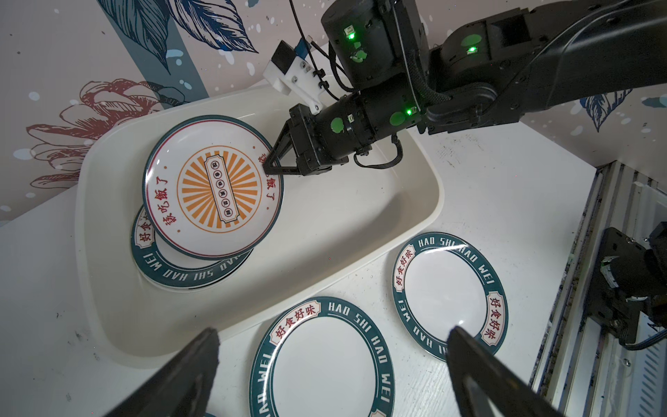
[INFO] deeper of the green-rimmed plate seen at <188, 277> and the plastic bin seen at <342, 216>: the plastic bin
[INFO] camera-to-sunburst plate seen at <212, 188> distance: 326mm
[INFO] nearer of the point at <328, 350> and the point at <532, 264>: the point at <328, 350>
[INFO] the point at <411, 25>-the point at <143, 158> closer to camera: the point at <411, 25>
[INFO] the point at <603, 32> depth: 150mm
